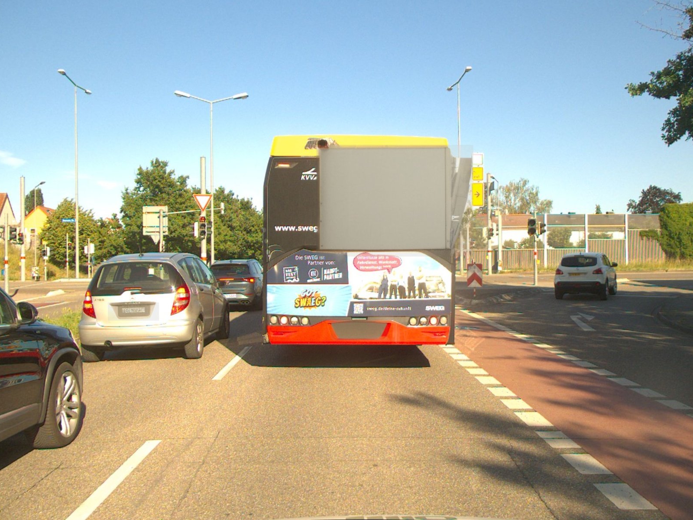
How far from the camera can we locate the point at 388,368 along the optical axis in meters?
9.68

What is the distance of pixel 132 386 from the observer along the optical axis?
28.2 ft

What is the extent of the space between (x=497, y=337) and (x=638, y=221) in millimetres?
57880

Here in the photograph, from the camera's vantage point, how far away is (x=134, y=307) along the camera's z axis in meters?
10.4

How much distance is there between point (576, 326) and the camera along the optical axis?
15.6 metres

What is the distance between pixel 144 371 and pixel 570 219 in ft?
198

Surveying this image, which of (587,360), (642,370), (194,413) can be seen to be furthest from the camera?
(587,360)

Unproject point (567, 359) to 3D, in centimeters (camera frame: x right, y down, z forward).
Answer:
(333, 144, 1048)

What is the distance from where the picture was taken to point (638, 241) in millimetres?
65394

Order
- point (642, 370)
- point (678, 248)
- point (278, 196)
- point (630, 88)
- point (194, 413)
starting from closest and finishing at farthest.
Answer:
point (194, 413)
point (278, 196)
point (642, 370)
point (630, 88)
point (678, 248)

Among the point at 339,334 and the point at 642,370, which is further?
the point at 642,370

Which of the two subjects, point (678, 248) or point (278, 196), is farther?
point (678, 248)

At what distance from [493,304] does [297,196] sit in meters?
14.7

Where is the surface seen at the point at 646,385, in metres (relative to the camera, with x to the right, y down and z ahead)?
(3.71, 1.47, 8.58)

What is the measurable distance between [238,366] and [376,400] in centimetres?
287

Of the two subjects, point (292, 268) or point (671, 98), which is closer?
point (292, 268)

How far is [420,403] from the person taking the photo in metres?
7.39

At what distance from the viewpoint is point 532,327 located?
15293mm

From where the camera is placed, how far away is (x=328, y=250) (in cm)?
908

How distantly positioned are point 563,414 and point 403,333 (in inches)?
106

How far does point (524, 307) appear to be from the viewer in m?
21.1

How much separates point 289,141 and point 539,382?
14.1 feet

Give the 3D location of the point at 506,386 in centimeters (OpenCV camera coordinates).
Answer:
(190, 143, 828)
